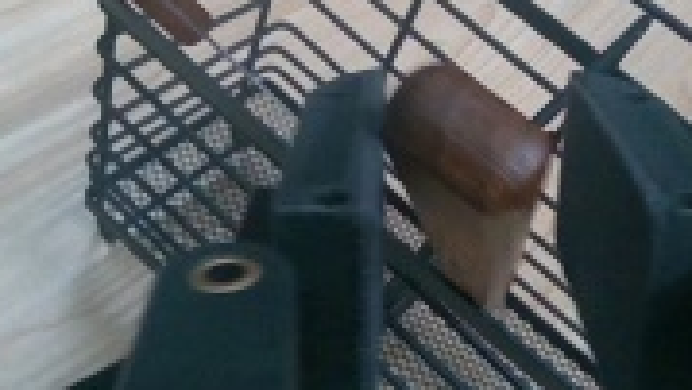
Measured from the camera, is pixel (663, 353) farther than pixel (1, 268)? no
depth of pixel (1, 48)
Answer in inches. 12.6 in
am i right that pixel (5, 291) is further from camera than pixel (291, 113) no
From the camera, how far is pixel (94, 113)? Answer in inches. 12.4 in
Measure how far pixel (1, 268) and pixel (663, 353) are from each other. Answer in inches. 9.4 in
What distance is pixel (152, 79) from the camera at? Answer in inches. 12.8 in
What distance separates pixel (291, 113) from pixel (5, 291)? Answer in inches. 4.8 in
